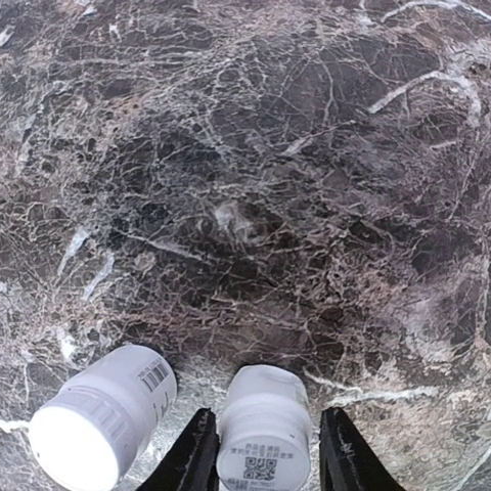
Must the jaws be moved left so they line up with the lid @ <72, 450>? Write 1 for yes and 0 for no.
1
how much to nudge the hand left or right for the white pill bottle @ <88, 434>
Reply in plain English.
The TCP must translate sideways to align with the white pill bottle @ <88, 434>, by 1.8 inches to the left.
